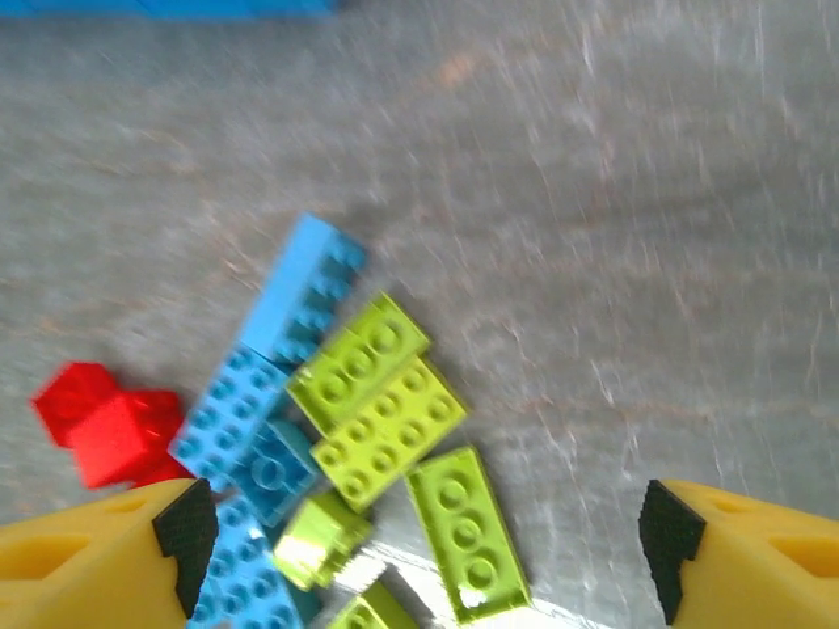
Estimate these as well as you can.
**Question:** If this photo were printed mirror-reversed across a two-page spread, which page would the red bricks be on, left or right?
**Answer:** Right

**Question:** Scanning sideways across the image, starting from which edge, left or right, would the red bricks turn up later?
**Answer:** Right

